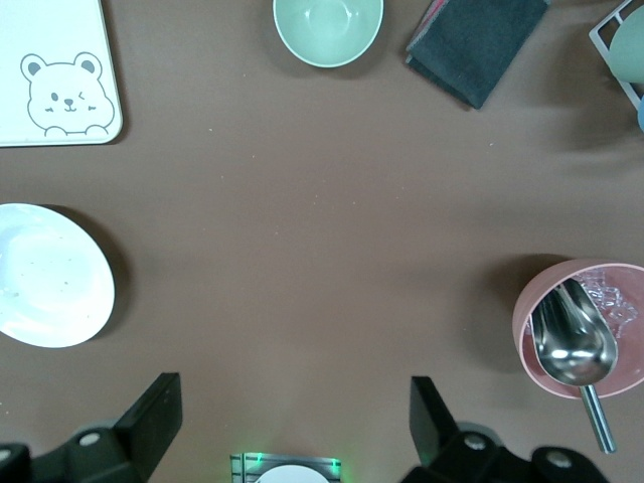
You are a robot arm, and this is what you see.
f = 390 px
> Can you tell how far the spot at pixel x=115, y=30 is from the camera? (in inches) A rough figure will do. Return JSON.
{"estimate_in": 19}
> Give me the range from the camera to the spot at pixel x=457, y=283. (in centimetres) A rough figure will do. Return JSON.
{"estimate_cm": 58}
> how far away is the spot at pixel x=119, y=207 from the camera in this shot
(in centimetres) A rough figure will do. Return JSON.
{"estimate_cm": 55}
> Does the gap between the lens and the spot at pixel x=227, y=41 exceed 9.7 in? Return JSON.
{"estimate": true}
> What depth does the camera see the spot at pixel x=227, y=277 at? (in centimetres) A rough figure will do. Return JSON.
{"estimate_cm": 58}
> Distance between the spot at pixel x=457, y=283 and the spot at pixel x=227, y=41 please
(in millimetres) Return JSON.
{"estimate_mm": 454}
